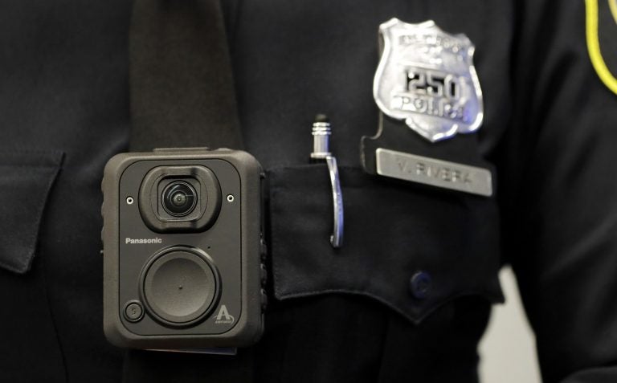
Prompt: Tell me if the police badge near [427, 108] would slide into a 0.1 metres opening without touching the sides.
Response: Yes

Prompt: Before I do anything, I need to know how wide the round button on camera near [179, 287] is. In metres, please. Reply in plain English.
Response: The width of the round button on camera near [179, 287] is 0.036 metres.

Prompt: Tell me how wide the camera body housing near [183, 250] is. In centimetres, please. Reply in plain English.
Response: Width-wise, the camera body housing near [183, 250] comes in at 7.5 centimetres.

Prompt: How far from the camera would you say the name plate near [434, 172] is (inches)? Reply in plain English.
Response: The z-distance from the camera to the name plate near [434, 172] is 30.5 inches.

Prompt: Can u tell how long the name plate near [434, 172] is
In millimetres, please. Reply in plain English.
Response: Measured along its longest side, the name plate near [434, 172] is about 61 millimetres.

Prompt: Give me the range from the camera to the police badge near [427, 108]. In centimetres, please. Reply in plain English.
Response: The distance from the camera to the police badge near [427, 108] is 78.0 centimetres.

